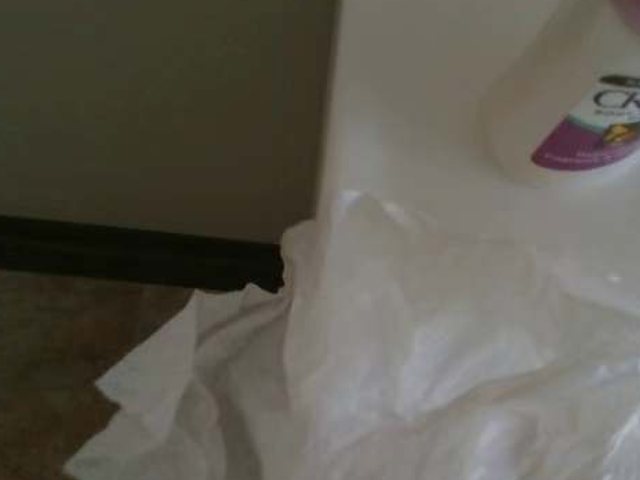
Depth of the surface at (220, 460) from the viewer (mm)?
216 millimetres
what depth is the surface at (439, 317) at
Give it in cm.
21.2 centimetres
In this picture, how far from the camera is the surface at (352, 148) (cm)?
23.7 centimetres
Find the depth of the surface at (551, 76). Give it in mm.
183 millimetres
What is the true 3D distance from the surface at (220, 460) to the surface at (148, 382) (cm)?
2.8 centimetres
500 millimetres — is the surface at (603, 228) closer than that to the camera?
Yes
